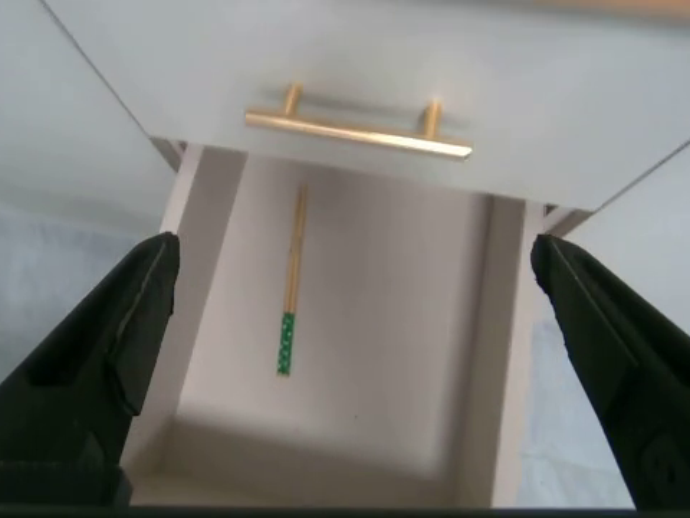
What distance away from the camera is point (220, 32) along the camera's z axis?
254 mm

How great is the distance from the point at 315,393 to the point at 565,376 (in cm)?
56.2

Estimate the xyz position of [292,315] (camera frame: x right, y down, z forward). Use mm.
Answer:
(-64, 68, 565)

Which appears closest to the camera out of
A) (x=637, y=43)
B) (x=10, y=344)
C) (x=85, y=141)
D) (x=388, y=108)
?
(x=637, y=43)

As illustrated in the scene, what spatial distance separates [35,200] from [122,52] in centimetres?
53.4

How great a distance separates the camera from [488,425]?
453 millimetres

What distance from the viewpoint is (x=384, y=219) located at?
58.4cm

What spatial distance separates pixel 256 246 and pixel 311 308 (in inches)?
4.05

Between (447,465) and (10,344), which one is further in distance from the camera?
(10,344)

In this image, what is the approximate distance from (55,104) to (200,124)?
0.125m

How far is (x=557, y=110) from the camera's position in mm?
277

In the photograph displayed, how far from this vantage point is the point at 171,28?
256mm

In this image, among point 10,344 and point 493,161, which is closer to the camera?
point 493,161

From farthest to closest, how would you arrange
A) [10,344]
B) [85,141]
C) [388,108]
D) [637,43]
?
[10,344], [85,141], [388,108], [637,43]

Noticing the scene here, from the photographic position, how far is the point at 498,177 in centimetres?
37.2

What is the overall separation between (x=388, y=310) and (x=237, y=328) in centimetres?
18.3

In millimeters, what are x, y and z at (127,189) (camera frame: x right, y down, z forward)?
(-265, -85, 560)

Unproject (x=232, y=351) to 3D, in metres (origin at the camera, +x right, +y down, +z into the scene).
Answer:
(-0.136, 0.111, 0.560)

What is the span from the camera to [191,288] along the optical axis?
1.698ft

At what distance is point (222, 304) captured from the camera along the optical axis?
568 mm

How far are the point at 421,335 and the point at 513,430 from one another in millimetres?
165

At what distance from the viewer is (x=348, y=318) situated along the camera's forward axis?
56.7 centimetres
